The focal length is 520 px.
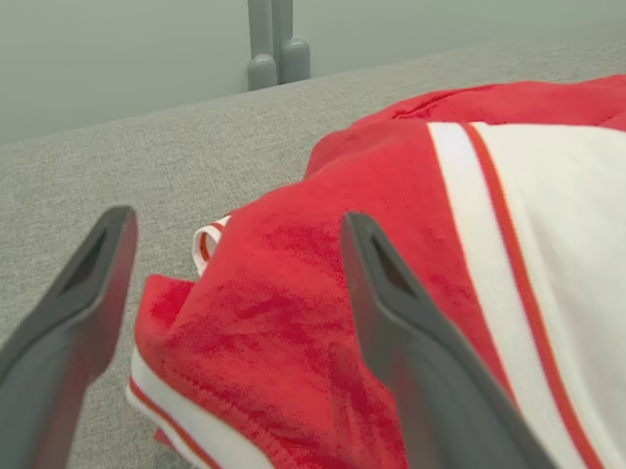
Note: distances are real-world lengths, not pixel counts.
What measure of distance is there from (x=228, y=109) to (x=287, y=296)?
237mm

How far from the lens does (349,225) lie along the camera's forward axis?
3.87 inches

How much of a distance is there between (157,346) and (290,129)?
21.0 cm

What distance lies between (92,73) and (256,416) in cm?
55.7

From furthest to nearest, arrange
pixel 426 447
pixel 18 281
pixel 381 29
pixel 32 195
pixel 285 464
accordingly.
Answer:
pixel 381 29, pixel 32 195, pixel 18 281, pixel 285 464, pixel 426 447

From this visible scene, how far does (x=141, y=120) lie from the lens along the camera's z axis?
325 mm

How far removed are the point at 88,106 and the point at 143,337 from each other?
55.2 centimetres

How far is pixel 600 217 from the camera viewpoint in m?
0.132

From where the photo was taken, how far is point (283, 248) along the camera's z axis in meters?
0.126

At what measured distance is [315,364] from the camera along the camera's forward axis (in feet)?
0.401

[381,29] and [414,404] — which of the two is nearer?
[414,404]

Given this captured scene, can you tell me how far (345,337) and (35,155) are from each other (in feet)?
0.829

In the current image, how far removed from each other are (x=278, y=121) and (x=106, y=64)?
0.355m

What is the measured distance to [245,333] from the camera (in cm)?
11.9

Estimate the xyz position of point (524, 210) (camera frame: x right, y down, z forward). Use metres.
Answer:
(0.049, -0.006, 0.131)

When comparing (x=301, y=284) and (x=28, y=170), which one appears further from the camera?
(x=28, y=170)

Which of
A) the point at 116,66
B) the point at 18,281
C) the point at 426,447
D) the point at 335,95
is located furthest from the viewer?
the point at 116,66

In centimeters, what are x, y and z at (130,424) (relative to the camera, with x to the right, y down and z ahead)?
(-6.2, 6.5, 17.1)

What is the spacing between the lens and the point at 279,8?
0.620 metres

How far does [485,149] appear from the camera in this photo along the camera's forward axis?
0.141 metres

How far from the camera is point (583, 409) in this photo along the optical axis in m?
0.125

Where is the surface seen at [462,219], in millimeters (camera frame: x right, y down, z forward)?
(35, -4, 130)

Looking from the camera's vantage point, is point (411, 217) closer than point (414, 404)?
No
